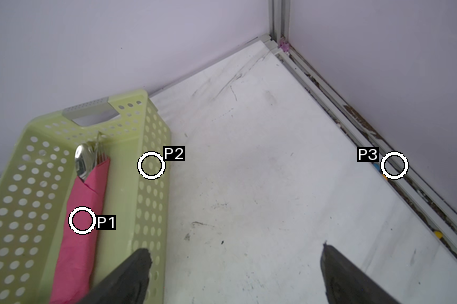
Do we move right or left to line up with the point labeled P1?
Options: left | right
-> left
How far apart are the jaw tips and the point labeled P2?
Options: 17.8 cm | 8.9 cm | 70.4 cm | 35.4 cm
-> 17.8 cm
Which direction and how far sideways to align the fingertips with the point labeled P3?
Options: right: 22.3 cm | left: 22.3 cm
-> right: 22.3 cm
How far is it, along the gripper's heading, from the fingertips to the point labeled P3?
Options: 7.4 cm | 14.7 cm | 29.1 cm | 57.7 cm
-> 14.7 cm
